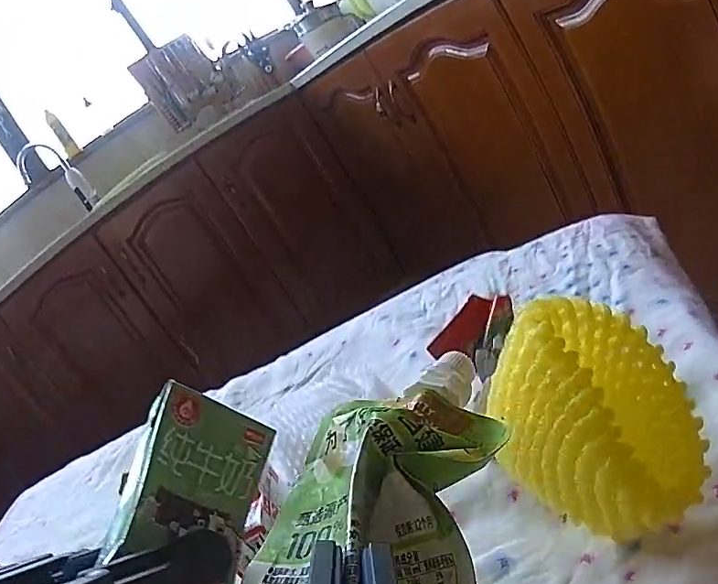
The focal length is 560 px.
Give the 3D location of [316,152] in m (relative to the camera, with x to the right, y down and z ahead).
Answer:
(-0.123, -0.428, 1.690)

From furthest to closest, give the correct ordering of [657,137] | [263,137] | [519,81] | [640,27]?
1. [263,137]
2. [519,81]
3. [657,137]
4. [640,27]

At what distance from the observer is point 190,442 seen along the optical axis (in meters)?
0.176

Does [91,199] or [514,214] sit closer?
[514,214]

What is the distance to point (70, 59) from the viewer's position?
6.424ft

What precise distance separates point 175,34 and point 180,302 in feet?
3.994

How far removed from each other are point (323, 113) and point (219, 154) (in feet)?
1.054

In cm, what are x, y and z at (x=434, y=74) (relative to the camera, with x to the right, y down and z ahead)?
(15.4, -45.2, 110.0)

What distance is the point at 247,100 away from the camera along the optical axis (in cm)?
194.0

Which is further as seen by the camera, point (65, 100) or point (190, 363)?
point (65, 100)

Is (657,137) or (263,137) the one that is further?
(263,137)

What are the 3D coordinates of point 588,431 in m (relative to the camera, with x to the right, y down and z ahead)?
(0.078, 0.044, 0.177)

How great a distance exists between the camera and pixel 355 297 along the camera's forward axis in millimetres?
1778

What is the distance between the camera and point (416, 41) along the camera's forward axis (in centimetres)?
106.7

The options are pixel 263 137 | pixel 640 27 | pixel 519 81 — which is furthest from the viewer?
pixel 263 137

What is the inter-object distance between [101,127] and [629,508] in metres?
2.241

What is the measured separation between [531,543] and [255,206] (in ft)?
4.984

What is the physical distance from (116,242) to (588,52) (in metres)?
1.310

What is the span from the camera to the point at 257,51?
1.936m

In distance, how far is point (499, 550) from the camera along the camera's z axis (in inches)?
9.18

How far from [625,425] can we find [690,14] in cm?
65.3

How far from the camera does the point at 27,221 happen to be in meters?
1.863

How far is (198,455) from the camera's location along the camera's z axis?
177 millimetres
